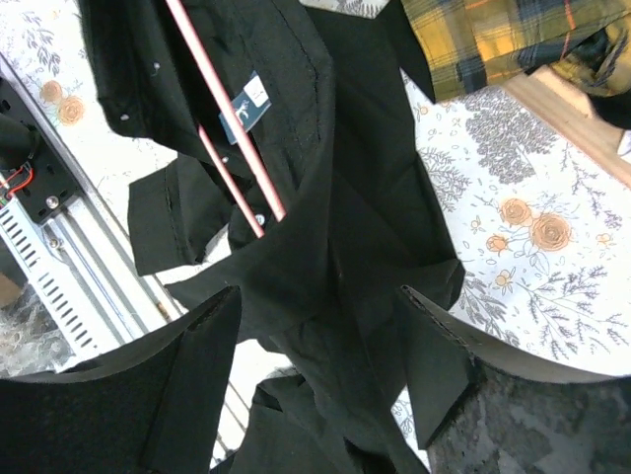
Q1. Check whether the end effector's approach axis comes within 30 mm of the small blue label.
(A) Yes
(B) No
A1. B

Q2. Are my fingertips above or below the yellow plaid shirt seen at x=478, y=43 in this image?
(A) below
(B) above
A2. A

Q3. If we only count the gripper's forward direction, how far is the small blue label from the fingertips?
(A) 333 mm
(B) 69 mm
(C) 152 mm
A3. B

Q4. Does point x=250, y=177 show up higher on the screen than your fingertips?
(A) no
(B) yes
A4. B

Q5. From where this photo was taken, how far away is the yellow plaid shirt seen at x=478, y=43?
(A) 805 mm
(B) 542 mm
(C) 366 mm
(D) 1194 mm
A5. C

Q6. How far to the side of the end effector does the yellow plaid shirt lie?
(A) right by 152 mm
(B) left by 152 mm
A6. A

